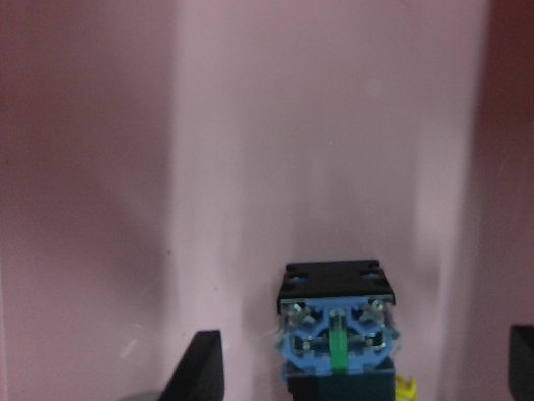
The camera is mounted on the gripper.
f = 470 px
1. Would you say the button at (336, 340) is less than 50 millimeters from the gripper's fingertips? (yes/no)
yes
